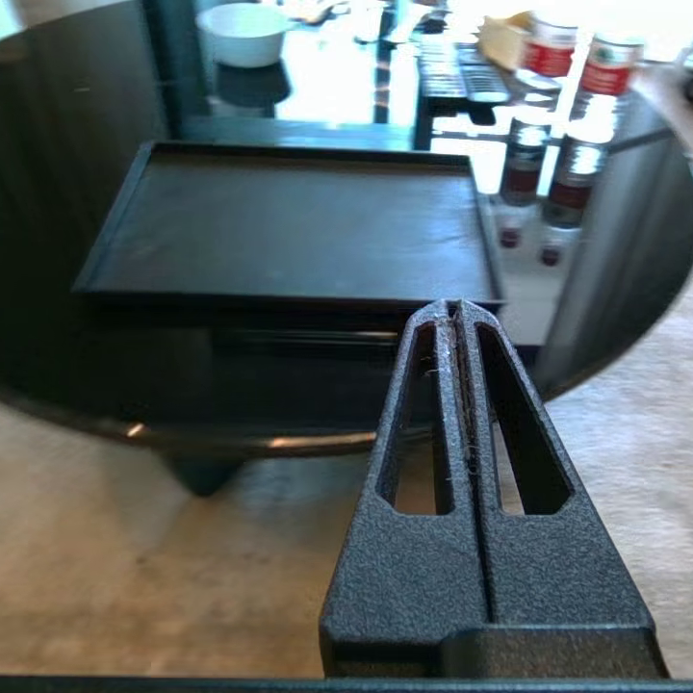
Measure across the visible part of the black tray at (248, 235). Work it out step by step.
Real span ≈ 36.7 cm
Endpoints: (100, 231), (491, 243)
Apparent span = sqrt((491 - 100)^2 + (243 - 231)^2) = 391 px
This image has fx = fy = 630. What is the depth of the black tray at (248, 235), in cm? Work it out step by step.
Distance = focal length * real span / apparent span = 630 * 36.7 / 391 = 59.1 cm
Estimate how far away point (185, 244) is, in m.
0.588
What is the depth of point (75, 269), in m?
0.556
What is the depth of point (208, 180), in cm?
66.1
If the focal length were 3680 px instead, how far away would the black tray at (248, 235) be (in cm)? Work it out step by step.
Distance = focal length * real span / apparent span = 3680 * 36.7 / 391 = 345.4 cm
